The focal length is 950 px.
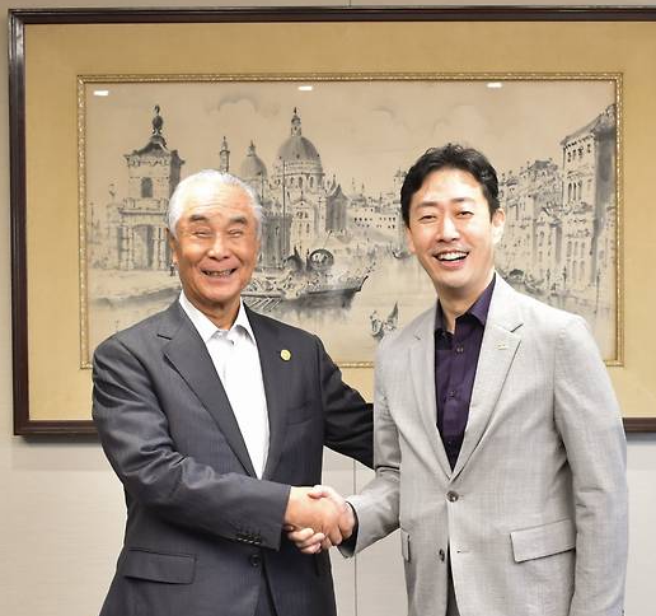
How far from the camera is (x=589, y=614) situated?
173 centimetres

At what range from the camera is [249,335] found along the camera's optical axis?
2.08 metres

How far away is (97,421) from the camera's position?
199 centimetres

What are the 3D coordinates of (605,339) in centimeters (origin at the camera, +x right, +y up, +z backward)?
(81, -9, -276)

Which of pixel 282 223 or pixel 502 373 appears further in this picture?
pixel 282 223

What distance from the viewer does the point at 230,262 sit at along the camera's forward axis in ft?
6.53

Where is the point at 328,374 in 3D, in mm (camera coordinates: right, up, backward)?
(2, -152, -2167)

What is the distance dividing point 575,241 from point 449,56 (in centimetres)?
65

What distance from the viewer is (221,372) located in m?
2.02

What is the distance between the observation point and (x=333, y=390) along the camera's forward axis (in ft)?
7.09

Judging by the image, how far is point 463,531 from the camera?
5.91 feet

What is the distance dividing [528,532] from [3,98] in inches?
77.9

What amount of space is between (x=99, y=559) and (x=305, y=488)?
111cm

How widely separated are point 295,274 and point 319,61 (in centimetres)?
61

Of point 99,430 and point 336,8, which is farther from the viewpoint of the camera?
point 336,8

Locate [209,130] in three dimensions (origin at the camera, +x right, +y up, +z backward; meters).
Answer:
(-0.34, 0.51, -2.79)

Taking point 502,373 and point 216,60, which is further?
point 216,60

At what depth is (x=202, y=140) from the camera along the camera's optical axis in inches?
110

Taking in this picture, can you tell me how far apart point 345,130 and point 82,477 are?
127 cm

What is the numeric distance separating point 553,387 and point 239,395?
65cm

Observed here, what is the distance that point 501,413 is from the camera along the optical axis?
5.85ft
